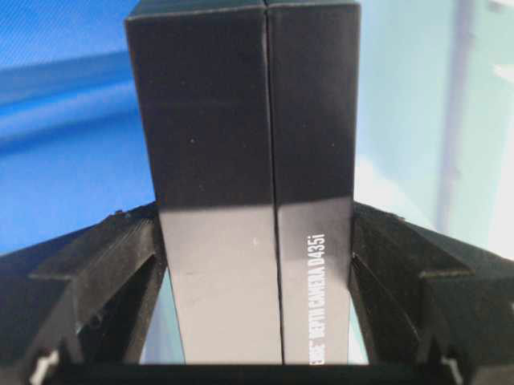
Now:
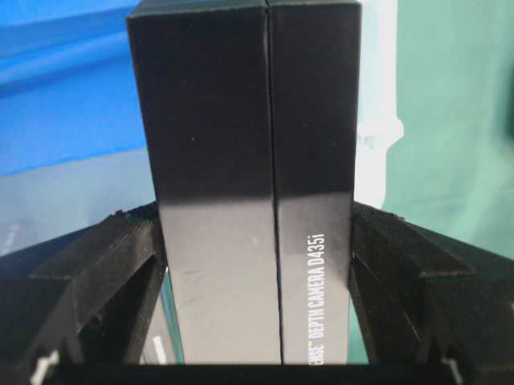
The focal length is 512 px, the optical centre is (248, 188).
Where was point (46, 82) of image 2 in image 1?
[27, 136]
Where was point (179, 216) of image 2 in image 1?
moved
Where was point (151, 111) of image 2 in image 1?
moved
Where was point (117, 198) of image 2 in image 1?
hidden
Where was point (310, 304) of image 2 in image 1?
moved
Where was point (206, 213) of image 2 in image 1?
moved
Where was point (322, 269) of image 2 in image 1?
moved
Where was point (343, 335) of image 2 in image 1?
moved
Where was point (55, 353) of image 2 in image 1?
on the gripper
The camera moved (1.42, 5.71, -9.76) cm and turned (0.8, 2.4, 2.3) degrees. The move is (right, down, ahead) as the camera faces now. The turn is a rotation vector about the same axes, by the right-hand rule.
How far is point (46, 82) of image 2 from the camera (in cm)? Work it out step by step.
In image 1: (27, 136)
Lens distortion: small
Without the rotation = (27, 136) rotated by (-0.8, -2.4, -2.3) degrees = (0, 152)
Disparity in y = 152 - 82 = 70 px
Pixels from centre = 152 - 188 = -36 px
Depth = (focal length * move down - pixels from centre * move ahead) / disparity = (512 * 5.71 - (-36) * (-9.76)) / 70 = (2923.52 - 351.36) / 70 = 2572.16 / 70 = 36.7 cm
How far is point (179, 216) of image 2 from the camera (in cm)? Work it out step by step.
In image 1: it moved, so can't triangulate
Depth by eye: about 12.7 cm
